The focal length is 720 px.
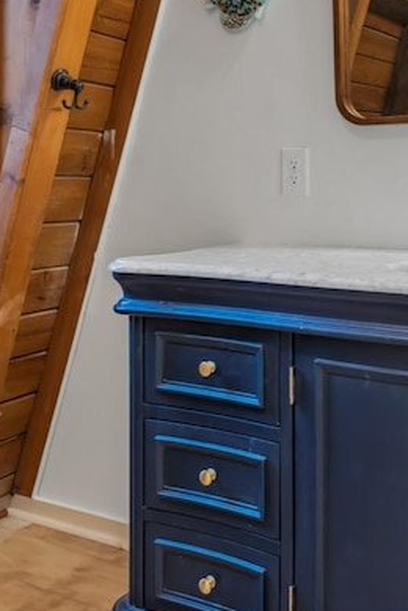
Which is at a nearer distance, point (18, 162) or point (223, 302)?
point (223, 302)

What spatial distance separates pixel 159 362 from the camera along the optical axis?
1.58 meters

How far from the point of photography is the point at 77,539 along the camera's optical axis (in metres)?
2.46

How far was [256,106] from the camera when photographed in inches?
76.3

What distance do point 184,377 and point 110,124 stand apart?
0.98 m

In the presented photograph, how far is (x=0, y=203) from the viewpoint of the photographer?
194cm

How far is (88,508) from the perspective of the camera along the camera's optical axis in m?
2.46

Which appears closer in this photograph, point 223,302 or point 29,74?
point 223,302

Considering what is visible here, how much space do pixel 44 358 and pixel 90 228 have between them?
44cm

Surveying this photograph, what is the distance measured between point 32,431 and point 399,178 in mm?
1471

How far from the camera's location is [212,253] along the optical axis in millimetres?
1778

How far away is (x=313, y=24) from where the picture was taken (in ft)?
5.89

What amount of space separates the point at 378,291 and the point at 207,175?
3.13 ft

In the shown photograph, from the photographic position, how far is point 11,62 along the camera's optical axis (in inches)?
76.2

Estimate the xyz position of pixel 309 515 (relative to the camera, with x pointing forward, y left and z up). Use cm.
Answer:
(142, -20, -38)

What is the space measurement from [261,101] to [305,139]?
0.17 metres

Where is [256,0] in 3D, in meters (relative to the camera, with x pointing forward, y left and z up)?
(1.84, -0.13, 0.82)

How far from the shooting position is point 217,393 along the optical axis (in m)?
1.50

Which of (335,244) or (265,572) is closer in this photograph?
(265,572)

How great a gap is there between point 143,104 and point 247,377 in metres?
1.05

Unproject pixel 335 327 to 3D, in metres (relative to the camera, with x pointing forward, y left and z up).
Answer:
(1.31, -0.24, -0.04)
